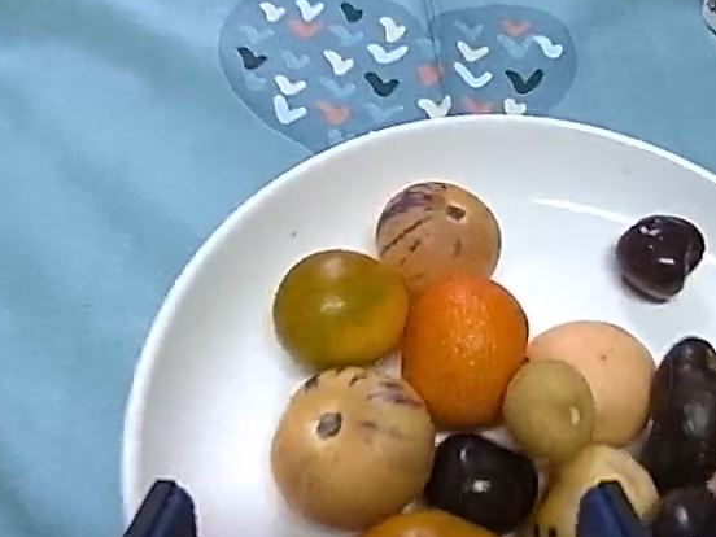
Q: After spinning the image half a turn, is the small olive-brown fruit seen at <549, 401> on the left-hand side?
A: yes
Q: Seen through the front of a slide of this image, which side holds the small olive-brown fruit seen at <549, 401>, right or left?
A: right
